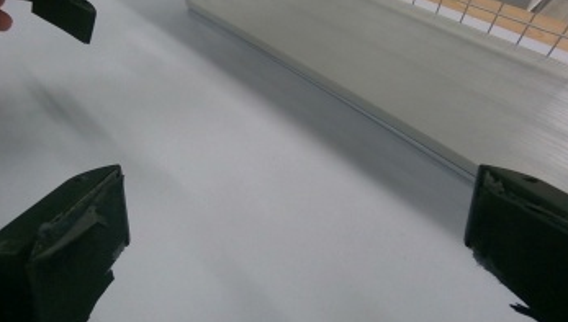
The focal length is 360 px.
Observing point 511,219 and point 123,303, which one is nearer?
point 511,219

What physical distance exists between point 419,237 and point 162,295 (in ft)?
0.495

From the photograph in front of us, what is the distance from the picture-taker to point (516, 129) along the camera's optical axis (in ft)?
0.826

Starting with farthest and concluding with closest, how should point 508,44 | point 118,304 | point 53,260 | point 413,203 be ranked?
point 508,44 → point 413,203 → point 118,304 → point 53,260

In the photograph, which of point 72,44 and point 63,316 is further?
point 72,44

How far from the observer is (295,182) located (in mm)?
240

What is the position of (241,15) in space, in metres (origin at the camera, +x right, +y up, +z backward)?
(-0.043, 0.145, -0.349)

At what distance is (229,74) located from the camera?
31.3 centimetres

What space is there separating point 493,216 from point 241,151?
0.631ft

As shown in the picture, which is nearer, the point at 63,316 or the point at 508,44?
the point at 63,316

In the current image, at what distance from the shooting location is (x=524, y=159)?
23.5 cm

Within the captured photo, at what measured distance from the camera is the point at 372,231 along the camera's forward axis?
218 mm

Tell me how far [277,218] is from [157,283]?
0.078 metres

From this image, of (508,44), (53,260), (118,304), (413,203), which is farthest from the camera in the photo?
(508,44)

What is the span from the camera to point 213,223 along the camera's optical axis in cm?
21.9

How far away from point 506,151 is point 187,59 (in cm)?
26.5

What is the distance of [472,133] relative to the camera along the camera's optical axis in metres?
0.249

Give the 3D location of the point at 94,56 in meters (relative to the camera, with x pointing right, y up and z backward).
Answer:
(-0.181, 0.100, -0.327)

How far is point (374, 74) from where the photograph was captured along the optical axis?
0.951 feet

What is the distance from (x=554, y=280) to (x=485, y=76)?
0.262 metres

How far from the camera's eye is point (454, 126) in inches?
9.97

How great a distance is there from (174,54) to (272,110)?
121 mm

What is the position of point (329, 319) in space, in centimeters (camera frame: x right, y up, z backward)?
(2.3, -8.2, -18.5)
